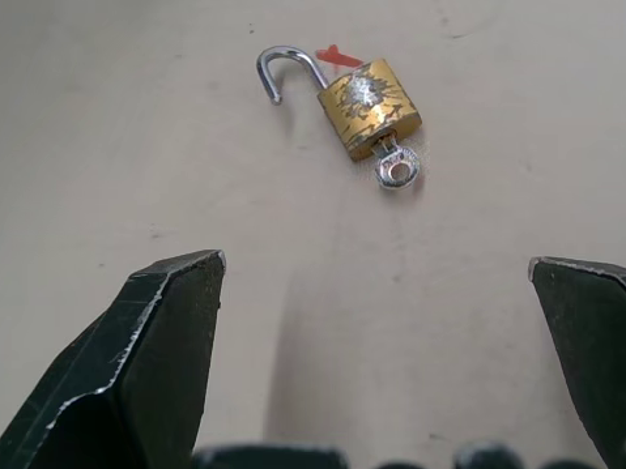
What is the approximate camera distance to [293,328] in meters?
0.134

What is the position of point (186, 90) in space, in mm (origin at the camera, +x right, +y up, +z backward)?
(-42, 48, -175)

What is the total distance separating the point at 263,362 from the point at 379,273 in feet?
0.124

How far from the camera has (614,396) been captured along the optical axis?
0.073m

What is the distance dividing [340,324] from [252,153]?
2.40 inches

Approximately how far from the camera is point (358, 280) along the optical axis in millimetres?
137

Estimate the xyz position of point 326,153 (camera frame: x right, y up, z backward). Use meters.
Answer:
(0.004, 0.024, -0.156)

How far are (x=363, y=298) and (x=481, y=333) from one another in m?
0.031

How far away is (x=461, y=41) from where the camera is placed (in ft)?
0.537

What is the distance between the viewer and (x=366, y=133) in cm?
14.6

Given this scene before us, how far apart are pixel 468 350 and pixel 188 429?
0.073m

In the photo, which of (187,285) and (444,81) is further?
(444,81)

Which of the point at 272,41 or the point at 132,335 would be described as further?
the point at 272,41

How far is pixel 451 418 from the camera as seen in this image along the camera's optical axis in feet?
0.385

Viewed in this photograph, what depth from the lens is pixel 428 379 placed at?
0.402 ft

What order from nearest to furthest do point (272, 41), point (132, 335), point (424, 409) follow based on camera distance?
point (132, 335) < point (424, 409) < point (272, 41)

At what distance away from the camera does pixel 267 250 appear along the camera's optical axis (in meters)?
0.145

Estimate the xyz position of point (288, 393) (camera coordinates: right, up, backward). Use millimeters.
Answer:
(-6, -39, -127)

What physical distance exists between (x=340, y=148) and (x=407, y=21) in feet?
0.173

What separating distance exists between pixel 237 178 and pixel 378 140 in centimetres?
4.4

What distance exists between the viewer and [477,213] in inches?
5.47

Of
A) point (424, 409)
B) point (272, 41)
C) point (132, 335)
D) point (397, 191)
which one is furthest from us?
point (272, 41)
